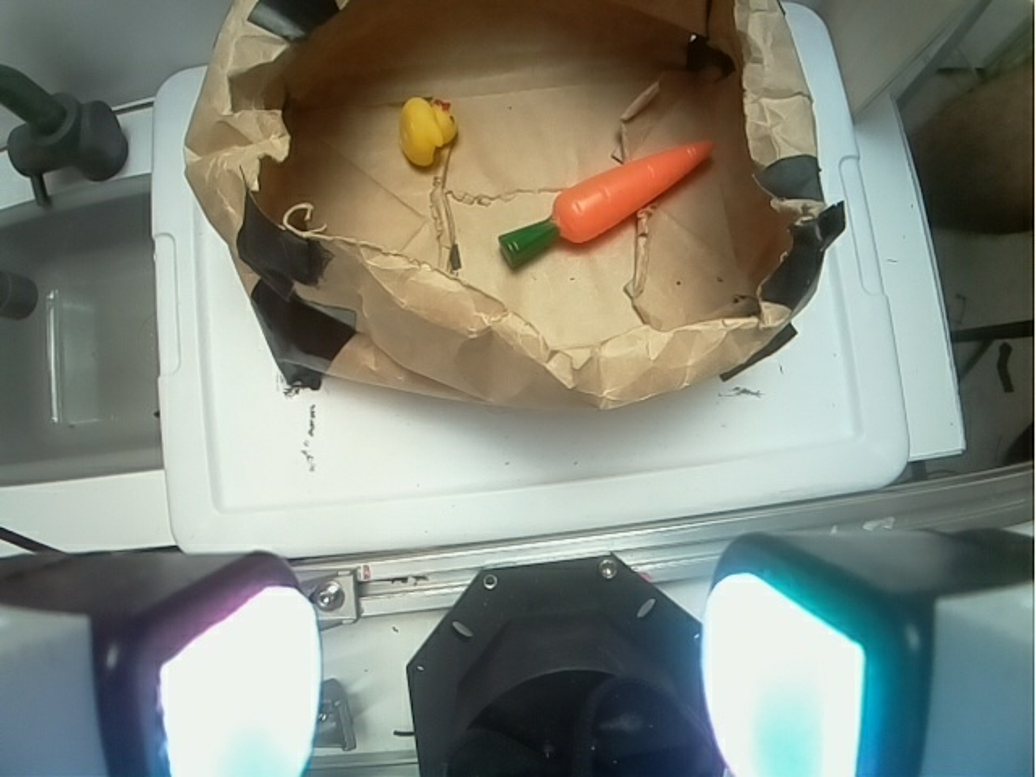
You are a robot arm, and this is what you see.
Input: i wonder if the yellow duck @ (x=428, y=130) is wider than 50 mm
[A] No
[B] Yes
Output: [A] No
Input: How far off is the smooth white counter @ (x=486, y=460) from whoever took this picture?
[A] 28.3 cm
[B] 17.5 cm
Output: [A] 28.3 cm
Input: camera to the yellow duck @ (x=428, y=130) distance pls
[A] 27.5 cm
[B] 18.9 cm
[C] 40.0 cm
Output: [A] 27.5 cm
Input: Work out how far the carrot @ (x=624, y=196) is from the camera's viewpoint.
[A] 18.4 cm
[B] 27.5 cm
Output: [B] 27.5 cm
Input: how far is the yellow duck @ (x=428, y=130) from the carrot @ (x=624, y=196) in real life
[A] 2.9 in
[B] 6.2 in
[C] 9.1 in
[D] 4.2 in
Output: [D] 4.2 in
